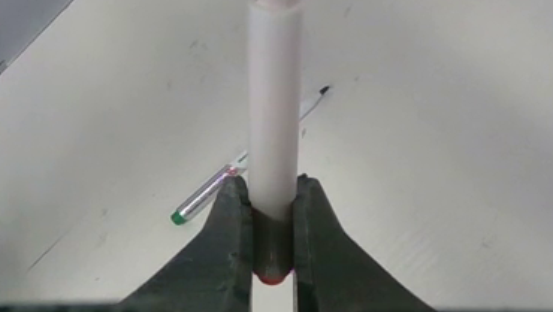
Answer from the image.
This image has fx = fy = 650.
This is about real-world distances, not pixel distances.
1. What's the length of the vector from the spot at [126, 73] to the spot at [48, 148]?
9.0 cm
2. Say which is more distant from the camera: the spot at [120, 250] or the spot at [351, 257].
the spot at [120, 250]
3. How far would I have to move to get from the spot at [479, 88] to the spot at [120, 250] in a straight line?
26.4 cm
